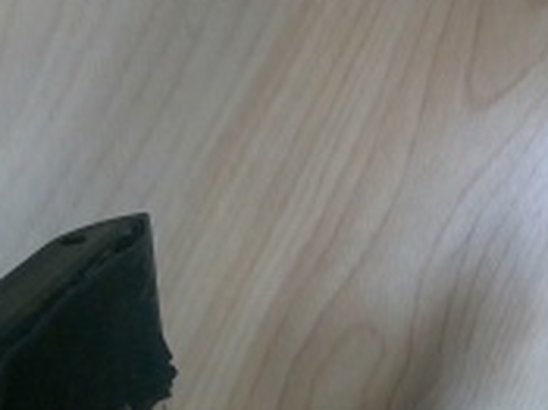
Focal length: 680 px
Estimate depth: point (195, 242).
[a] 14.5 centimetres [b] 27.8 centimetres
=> [a] 14.5 centimetres
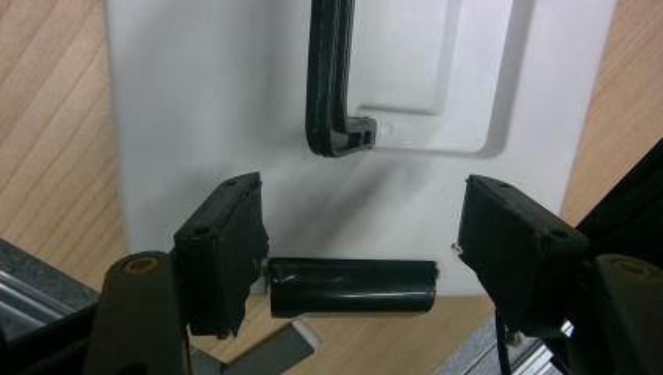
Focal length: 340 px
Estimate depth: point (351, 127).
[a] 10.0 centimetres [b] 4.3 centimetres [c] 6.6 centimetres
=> [a] 10.0 centimetres
